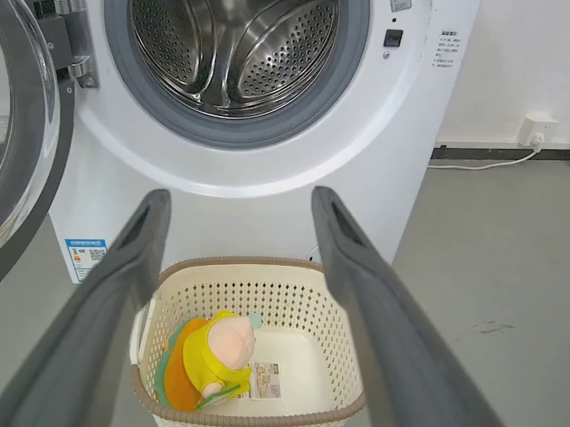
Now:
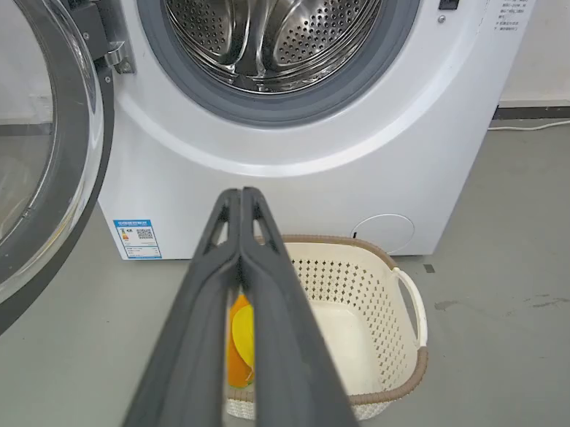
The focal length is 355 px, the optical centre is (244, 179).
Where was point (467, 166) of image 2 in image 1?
[414, 192]
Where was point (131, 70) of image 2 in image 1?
[94, 84]
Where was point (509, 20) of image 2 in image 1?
[445, 58]
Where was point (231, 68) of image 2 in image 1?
[197, 97]
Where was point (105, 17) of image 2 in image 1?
[72, 32]
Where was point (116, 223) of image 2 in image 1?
[68, 243]
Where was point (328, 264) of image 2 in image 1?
[283, 287]
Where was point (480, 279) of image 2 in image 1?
[431, 306]
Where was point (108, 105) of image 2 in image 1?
[66, 116]
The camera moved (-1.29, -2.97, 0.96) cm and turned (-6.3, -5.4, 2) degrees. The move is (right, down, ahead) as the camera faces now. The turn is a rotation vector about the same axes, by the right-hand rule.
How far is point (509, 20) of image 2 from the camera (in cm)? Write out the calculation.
In image 1: (445, 58)
Lens distortion: too large to triangulate
Depth by eye: about 40.2 cm
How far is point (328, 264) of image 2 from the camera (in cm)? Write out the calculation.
In image 1: (283, 287)
Lens distortion: small
Corrected for the turn = (283, 287) rotated by (6.3, 5.4, -2) degrees = (319, 245)
Shift in y = 245 - 264 = -19 px
Pixels from centre = 245 - 179 = 66 px
Depth = (focal length * move down - pixels from centre * move ahead) / shift = (355 * (-2.97) - 66 * 0.96) / (-19) = (-1054.35 - 63.36) / (-19) = -1117.71 / (-19) = 58.8 cm
